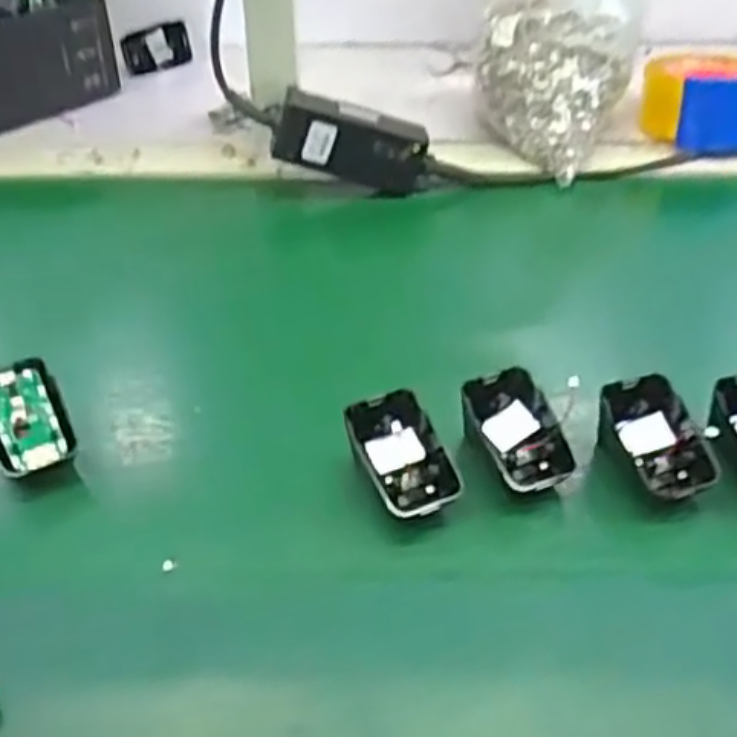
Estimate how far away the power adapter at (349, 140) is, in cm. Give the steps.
Endpoints: (277, 120), (425, 167)
Real size ~ 11.9 cm
Size in pixels = sqrt((425 - 277)**2 + (167 - 120)**2) = 155 px
Focal length ~ 900 px
Depth = focal length * real size / size in pixels = 900 * 11.9 / 155 = 69.1 cm
